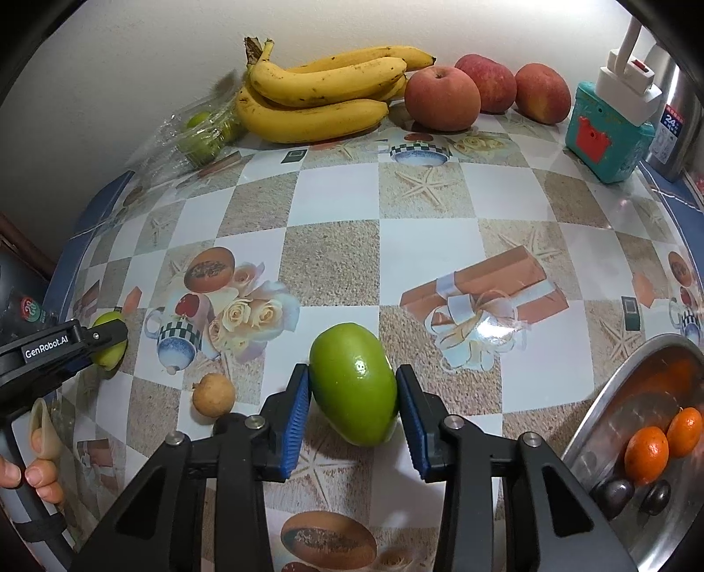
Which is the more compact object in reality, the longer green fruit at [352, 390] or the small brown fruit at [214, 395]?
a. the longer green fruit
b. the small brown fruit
b
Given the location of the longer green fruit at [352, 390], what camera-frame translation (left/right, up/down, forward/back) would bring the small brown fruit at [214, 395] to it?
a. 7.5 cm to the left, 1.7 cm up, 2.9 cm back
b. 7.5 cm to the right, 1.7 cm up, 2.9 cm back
b
